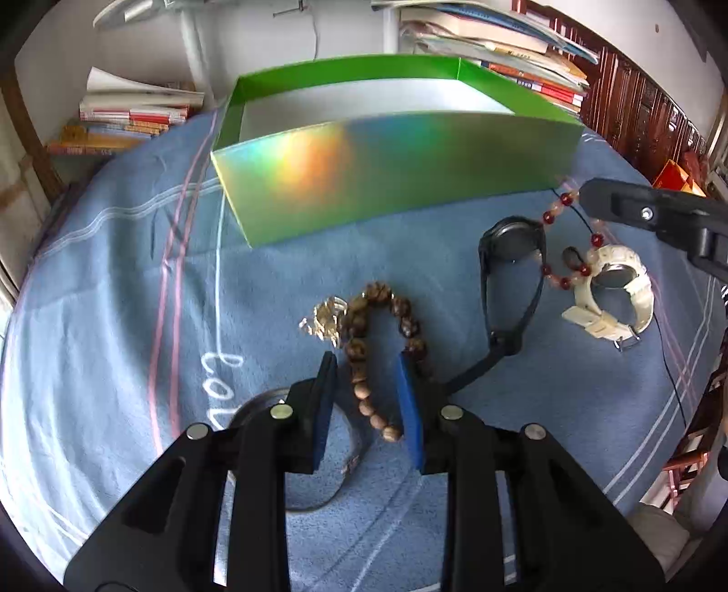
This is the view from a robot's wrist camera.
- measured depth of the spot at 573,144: 16.3 centimeters
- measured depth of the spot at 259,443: 6.3 centimeters
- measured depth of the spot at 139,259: 17.1 centimeters
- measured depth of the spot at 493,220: 18.3 centimeters
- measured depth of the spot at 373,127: 12.4 centimeters
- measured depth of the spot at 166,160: 25.8 centimeters
